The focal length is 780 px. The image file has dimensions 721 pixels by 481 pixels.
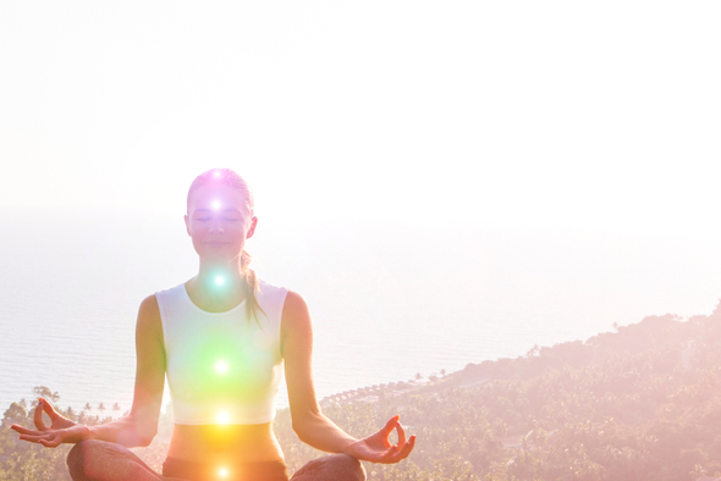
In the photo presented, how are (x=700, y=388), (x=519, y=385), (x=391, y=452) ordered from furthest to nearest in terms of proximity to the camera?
1. (x=519, y=385)
2. (x=700, y=388)
3. (x=391, y=452)

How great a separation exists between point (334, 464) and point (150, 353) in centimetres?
98

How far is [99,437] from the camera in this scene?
3161 millimetres

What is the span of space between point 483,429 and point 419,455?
6499mm

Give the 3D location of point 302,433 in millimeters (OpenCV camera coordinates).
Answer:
(-241, 817, 3317)

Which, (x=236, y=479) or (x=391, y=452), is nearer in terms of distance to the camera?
(x=391, y=452)

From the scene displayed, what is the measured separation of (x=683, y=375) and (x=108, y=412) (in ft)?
184

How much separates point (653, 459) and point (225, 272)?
5117 cm

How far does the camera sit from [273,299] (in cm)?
339

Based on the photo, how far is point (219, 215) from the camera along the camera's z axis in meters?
3.40

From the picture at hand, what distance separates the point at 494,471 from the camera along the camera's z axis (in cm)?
4935

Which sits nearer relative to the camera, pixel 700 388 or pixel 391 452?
pixel 391 452

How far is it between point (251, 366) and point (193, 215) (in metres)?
0.70

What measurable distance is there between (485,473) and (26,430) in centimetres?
4941

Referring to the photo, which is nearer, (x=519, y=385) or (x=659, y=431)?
(x=659, y=431)

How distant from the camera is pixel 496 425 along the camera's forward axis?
61.4 m

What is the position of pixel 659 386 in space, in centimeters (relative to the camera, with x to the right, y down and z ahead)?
(2485, 1217, 6352)

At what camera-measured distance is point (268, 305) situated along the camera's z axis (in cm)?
338

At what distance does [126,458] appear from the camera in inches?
120

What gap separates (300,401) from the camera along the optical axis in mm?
3298

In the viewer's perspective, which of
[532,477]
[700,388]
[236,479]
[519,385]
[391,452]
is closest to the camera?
[391,452]

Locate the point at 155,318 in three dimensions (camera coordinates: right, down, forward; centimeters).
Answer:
(-88, 34, 343)

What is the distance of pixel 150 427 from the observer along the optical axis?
11.1ft
